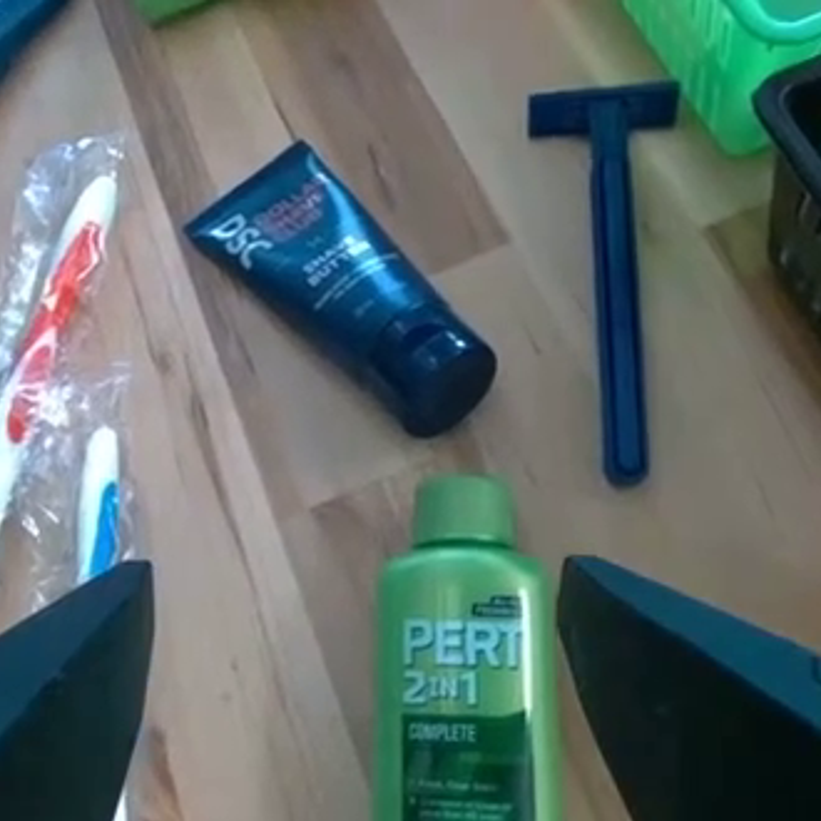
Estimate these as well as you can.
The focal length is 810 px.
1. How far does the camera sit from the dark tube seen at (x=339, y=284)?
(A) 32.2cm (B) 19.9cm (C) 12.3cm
(B)
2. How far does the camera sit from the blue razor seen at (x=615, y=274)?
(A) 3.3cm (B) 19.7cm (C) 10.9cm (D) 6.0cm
(B)
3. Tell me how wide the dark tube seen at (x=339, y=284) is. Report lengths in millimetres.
32mm
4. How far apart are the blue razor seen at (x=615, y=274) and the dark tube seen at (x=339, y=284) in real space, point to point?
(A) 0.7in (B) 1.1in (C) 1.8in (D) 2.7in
(D)
